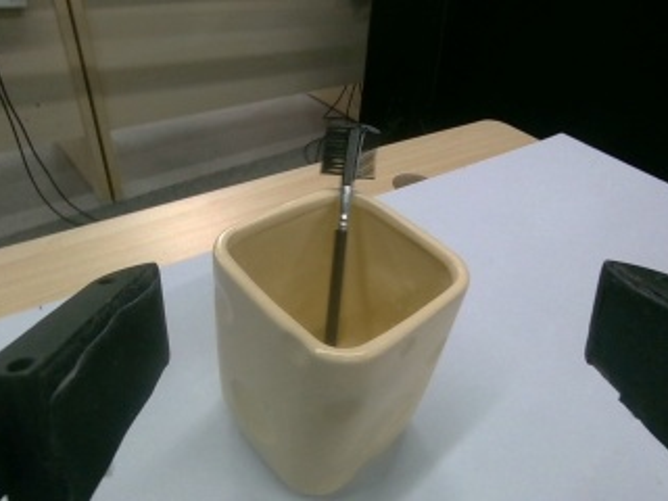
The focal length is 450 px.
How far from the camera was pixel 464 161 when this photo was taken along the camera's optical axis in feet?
1.75

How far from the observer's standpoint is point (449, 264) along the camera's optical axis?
18.1 cm

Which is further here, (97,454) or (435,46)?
(435,46)

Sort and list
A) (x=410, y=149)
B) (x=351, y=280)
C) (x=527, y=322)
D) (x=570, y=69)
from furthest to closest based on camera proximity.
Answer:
(x=570, y=69)
(x=410, y=149)
(x=527, y=322)
(x=351, y=280)

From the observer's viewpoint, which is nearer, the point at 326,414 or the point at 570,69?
the point at 326,414

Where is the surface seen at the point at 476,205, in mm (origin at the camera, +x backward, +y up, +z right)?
(-424, 42, 134)

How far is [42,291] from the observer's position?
0.31 metres

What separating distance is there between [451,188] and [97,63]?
3.704 ft

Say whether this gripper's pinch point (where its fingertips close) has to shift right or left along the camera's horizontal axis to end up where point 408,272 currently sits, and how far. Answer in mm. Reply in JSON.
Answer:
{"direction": "right", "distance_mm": 24}

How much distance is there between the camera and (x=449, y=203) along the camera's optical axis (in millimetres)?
420

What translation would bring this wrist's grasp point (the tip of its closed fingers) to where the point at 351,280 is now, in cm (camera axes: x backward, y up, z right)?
(-12.4, -0.8, 0.0)

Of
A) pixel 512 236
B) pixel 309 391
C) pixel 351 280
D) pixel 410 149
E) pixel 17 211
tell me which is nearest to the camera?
pixel 309 391

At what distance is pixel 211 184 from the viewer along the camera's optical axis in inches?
62.86

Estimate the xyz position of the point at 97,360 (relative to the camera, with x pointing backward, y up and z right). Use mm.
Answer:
(-68, -17, -36)

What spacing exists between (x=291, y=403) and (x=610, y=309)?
109 mm

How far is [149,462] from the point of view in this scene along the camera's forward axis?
211 millimetres

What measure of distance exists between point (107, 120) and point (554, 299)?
4.285ft

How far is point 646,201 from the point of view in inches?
18.49

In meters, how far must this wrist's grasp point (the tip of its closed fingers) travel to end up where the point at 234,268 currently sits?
0.07

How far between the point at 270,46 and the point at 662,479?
153.2 cm

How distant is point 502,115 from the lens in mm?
1231

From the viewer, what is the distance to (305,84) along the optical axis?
1.69 m

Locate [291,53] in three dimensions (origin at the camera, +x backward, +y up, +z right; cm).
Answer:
(-155.8, 68.1, -14.8)

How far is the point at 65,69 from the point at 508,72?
1132 millimetres

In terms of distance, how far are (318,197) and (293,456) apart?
0.11m

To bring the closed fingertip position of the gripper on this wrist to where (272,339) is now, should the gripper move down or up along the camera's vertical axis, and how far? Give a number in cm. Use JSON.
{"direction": "down", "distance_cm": 2.2}

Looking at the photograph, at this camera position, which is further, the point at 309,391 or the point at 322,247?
the point at 322,247
